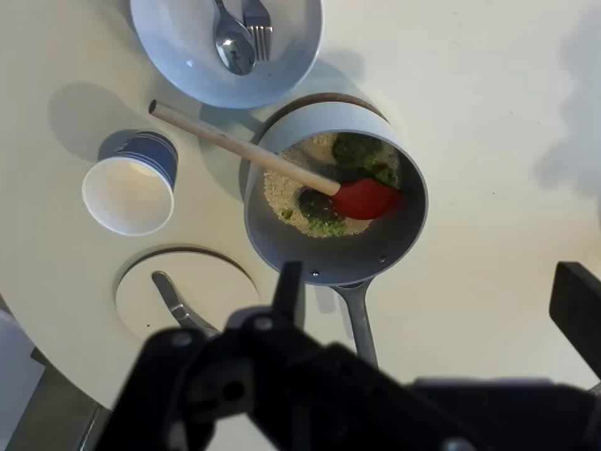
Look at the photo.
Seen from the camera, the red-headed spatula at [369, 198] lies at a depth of 540 millimeters.
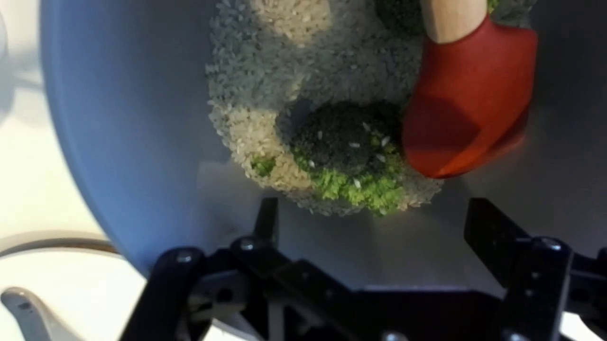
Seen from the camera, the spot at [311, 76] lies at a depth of 181 millimeters.
